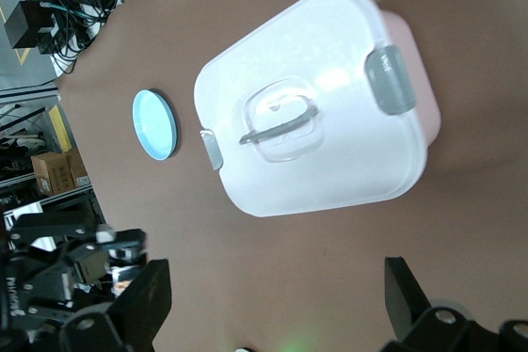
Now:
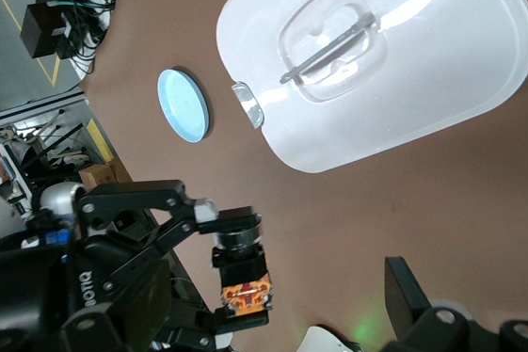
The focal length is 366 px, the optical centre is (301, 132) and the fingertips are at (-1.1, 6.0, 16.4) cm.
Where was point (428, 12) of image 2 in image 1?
[354, 119]
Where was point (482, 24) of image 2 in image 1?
[388, 138]
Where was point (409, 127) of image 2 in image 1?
[334, 198]
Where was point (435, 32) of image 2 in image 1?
[357, 134]
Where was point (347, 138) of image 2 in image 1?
[287, 195]
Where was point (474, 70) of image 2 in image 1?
[381, 169]
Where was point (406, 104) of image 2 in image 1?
[333, 180]
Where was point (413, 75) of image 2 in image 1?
[340, 160]
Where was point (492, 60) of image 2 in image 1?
[393, 165]
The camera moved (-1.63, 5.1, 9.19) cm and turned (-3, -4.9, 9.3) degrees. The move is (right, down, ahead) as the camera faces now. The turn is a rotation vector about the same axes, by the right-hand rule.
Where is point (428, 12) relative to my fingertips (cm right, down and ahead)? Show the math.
Same point in image 1: (354, 119)
Lens distortion: small
With the camera's turn undone = (354, 119) rotated by (3, 4.9, -9.3) degrees = (382, 88)
Parallax in y = 88 - 12 = 76 px
Pixels from centre = 88 - 132 = -44 px
Depth = (focal length × move down - pixels from centre × move ahead) / parallax = (366 × 5.1 - (-44) × 9.19) / 76 = (1866.6 - (-404.36)) / 76 = 2270.96 / 76 = 29.9 cm
Right of the camera ≈ 10.5 cm
Down from the camera ≈ -9.9 cm
Offset = (right, down, depth) - fingertips = (10.5, -9.9, 29.9) - (-1.1, 6.0, 16.4) = (11.6, -15.9, 13.5) cm
Would the fingertips close on that exact spot? no
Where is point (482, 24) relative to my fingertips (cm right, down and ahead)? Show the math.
Same point in image 1: (388, 138)
Lens distortion: small
With the camera's turn undone = (388, 138) rotated by (3, 4.9, -9.3) degrees = (420, 102)
Parallax in y = 102 - 24 = 78 px
Pixels from centre = 102 - 132 = -30 px
Depth = (focal length × move down - pixels from centre × move ahead) / parallax = (366 × 5.1 - (-30) × 9.19) / 78 = (1866.6 - (-275.7)) / 78 = 2142.3 / 78 = 27.5 cm
Right of the camera ≈ 13.8 cm
Down from the camera ≈ -8.3 cm
Offset = (right, down, depth) - fingertips = (13.8, -8.3, 27.5) - (-1.1, 6.0, 16.4) = (14.9, -14.3, 11.1) cm
Would the fingertips close on that exact spot? no
